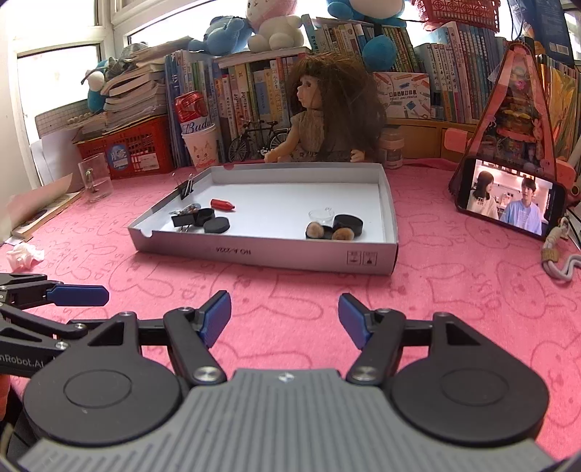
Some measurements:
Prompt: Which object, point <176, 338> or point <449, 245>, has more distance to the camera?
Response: I'd go with point <449, 245>.

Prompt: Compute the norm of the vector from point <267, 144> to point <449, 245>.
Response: 17.8 inches

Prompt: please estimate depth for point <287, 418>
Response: I'd say 1.7 inches.

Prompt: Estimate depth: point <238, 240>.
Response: Estimated at 10.0 inches.

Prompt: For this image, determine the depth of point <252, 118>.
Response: Estimated at 23.3 inches.

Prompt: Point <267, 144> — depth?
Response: The camera is 23.3 inches from point <267, 144>.

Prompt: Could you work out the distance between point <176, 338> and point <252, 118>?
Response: It's about 23.5 inches.

